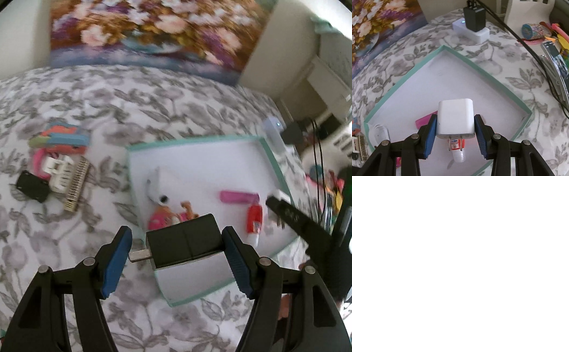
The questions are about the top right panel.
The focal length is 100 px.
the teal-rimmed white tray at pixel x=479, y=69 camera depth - 18.9 cm.
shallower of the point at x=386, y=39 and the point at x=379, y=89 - The point at x=379, y=89.
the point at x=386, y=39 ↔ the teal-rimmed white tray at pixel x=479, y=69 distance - 39.8 cm.
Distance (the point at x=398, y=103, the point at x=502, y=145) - 22.4 cm.
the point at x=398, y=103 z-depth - 20.6 cm.
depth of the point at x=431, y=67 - 23.4 cm.
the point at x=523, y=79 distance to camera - 19.2 cm.
